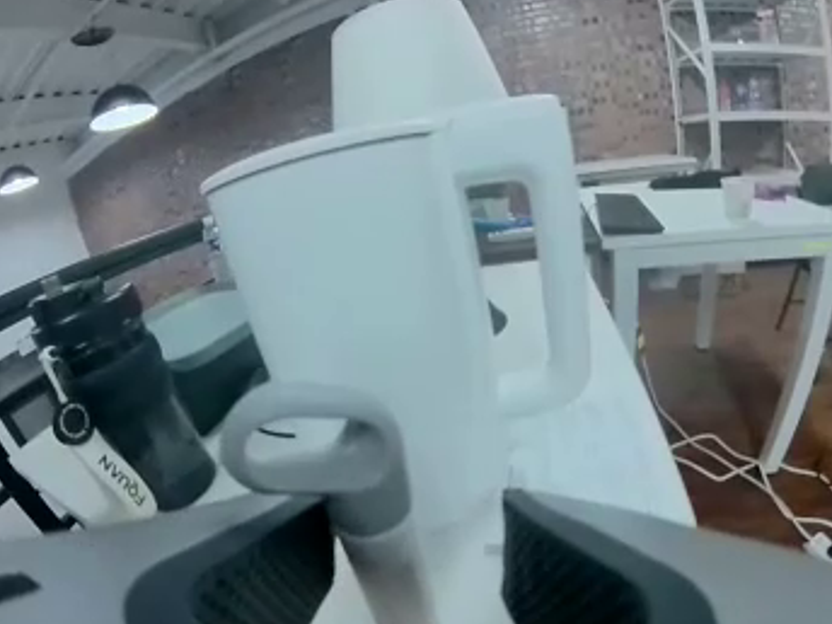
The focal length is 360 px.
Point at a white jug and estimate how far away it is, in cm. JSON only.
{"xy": [347, 238], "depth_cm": 13.7}
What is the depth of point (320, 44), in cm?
269.3
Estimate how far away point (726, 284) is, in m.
1.88
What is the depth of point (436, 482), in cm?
18.7
